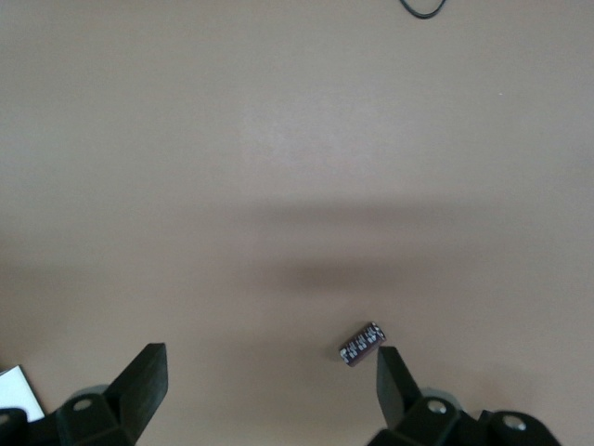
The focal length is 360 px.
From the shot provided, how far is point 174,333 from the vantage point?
52.8 centimetres

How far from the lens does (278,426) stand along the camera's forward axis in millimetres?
540

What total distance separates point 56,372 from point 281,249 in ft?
1.348

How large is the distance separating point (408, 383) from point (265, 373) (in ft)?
1.478

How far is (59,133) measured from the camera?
49.3cm

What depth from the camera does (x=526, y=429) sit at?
3.63 inches

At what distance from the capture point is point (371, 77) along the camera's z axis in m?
0.449

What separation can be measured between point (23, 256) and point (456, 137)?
633mm

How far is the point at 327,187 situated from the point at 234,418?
377mm

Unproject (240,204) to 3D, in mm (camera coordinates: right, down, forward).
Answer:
(-79, -27, 489)

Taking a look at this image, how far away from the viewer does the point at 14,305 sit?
54.2cm

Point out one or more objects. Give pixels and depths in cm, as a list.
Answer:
- block [361,345]: 48.2 cm

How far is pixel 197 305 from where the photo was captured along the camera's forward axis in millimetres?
518

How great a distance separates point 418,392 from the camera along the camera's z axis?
11.5 centimetres

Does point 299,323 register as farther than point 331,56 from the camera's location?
Yes

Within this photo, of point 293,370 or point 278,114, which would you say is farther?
point 293,370

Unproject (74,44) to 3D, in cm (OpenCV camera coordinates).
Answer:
(-29.9, -23.9, 47.3)
